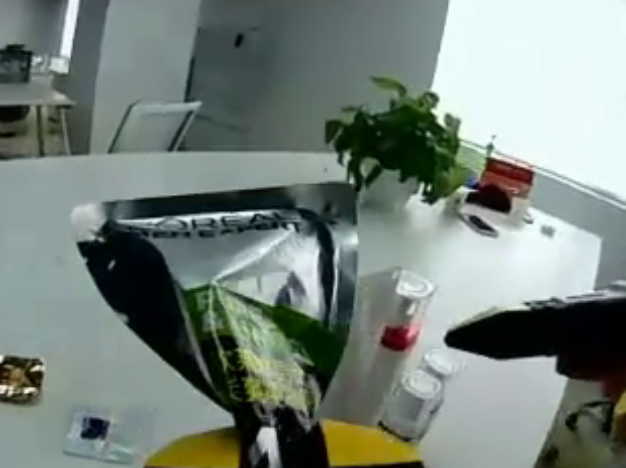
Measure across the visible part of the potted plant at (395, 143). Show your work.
Real span ≈ 32.0 cm
Edges: (359, 107), (447, 194)
Span in pixels = √((447 - 359)² + (194 - 107)²) = 124 px
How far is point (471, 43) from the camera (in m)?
2.210
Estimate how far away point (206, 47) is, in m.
3.669
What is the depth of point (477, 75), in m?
2.232
